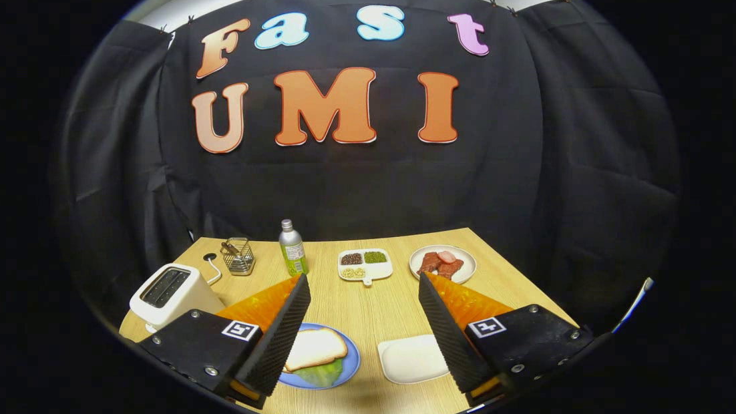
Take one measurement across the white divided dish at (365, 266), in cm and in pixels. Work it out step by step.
Actual span ≈ 16.3 cm
Edges: (337, 267), (393, 267)
Apparent span = 393 - 337 = 56 px
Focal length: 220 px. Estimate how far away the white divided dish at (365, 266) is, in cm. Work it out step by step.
Depth = focal length * actual span / apparent span = 220 * 16.3 / 56 = 64.0 cm
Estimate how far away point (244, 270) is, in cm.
53.6
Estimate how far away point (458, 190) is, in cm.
82.6
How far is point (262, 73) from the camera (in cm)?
66.0
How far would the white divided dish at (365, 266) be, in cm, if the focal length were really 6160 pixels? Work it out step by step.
Depth = focal length * actual span / apparent span = 6160 * 16.3 / 56 = 1793.0 cm
